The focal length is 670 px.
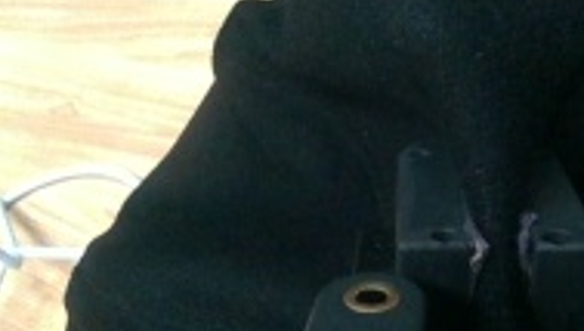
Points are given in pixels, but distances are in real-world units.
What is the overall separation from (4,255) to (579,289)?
0.352m

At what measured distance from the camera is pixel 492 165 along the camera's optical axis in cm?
9.2

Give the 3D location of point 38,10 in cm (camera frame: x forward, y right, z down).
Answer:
(54.1, -18.7, -11.6)

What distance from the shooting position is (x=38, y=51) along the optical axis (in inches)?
20.01

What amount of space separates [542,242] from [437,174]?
0.024 metres

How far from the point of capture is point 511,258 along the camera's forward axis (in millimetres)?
83

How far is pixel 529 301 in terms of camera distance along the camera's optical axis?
0.079 metres

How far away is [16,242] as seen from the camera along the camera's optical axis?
0.401 meters

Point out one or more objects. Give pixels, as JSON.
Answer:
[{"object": "hat", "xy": [523, 72]}]

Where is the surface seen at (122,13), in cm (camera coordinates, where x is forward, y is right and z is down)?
(50.7, -11.9, -10.9)

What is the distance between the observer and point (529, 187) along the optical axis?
92 mm

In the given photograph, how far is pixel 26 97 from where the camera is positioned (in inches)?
19.01

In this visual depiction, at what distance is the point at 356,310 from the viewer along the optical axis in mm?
72
